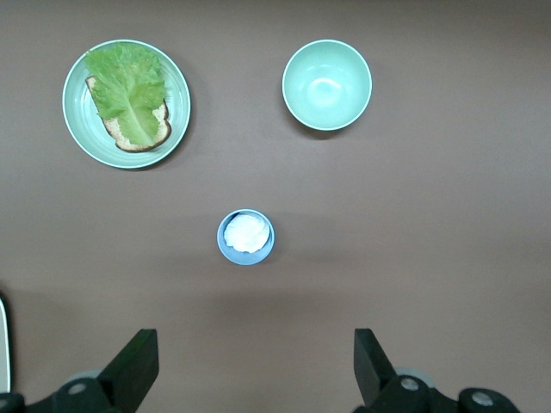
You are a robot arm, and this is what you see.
- What would you say the width of the green bowl located at 325,77 is? Round it.
- around 13 centimeters
- Straight-line distance, the green plate located at 84,125 to the green bowl located at 325,77? Round it.
- around 40 centimeters
